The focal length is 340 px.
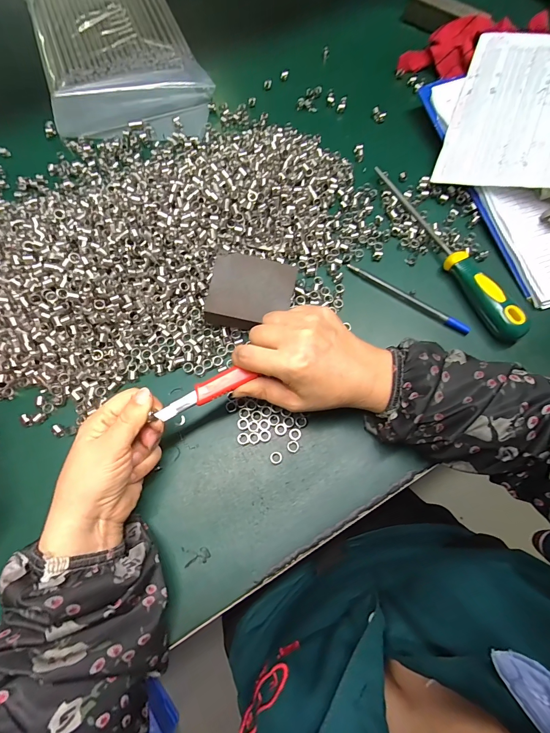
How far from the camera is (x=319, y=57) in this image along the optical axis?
0.512 meters

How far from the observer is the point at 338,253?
1.241ft

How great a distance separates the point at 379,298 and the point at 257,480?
22.7 centimetres

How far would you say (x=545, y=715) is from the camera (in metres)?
0.140

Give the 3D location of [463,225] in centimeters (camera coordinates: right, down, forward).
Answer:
(22.1, -16.5, 39.7)

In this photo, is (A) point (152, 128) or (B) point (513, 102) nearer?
(B) point (513, 102)

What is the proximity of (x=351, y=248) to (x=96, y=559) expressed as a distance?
36.9cm

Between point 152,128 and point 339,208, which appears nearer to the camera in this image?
point 339,208

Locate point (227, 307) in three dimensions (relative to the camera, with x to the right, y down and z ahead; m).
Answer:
(-0.045, -0.055, 0.315)

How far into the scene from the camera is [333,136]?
0.461 metres

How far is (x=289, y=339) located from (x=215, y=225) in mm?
186

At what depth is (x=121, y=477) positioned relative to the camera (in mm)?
241

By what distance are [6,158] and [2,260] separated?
7.93 inches

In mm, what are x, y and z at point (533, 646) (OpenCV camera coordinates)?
(129, 140, 170)

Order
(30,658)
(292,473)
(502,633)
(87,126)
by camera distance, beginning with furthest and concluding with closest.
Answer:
(87,126) → (292,473) → (30,658) → (502,633)

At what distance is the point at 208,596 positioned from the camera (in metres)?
0.274

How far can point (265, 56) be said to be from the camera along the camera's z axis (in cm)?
51.1

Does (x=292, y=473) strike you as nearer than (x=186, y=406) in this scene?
No

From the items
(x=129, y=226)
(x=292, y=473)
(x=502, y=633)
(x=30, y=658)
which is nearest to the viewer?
(x=502, y=633)

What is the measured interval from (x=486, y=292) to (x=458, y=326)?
40mm

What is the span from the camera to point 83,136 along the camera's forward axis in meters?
0.444

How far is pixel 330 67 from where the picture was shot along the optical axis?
50.9 centimetres

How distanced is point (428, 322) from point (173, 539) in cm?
32.3
